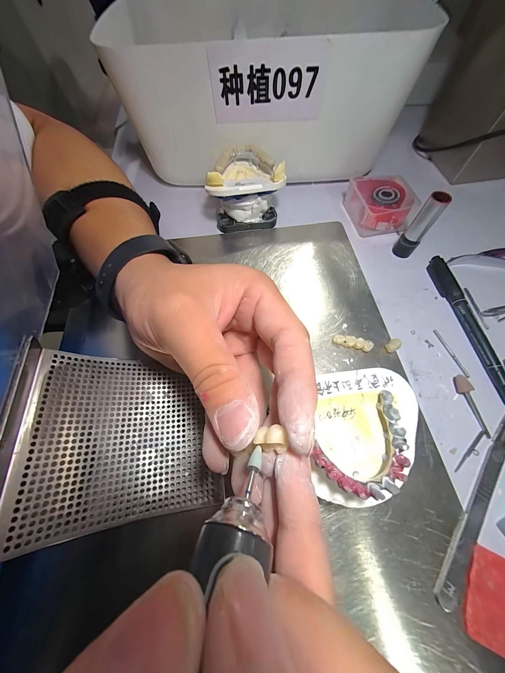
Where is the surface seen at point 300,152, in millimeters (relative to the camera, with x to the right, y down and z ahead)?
(53, -205, 253)

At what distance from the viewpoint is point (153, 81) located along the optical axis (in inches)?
8.01

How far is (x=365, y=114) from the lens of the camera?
8.90 inches

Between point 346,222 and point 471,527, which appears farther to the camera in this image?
point 346,222

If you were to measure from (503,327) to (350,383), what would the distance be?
0.593ft

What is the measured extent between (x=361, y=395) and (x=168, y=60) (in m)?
0.294

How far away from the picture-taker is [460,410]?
17.2 cm

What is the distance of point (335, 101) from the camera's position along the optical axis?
213mm

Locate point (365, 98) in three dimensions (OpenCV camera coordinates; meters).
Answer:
(0.105, -0.223, 0.213)

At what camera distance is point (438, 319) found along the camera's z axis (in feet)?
0.669

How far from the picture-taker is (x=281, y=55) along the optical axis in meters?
0.180

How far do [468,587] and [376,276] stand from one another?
0.226 metres

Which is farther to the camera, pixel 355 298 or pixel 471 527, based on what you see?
pixel 355 298

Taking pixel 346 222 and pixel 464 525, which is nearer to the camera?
pixel 464 525

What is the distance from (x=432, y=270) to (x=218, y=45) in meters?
0.266

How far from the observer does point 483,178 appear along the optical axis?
283 millimetres

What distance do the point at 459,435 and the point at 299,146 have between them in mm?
306

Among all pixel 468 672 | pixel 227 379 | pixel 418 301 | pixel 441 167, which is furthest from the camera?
pixel 441 167

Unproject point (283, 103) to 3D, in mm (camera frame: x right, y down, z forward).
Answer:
(29, -218, 213)

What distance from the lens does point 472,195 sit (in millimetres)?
286

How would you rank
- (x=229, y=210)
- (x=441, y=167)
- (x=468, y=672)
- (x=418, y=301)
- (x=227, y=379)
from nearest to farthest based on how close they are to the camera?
(x=227, y=379)
(x=468, y=672)
(x=418, y=301)
(x=229, y=210)
(x=441, y=167)

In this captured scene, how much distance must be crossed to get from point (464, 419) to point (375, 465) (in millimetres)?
107

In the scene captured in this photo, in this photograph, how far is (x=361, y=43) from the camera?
17.7 cm
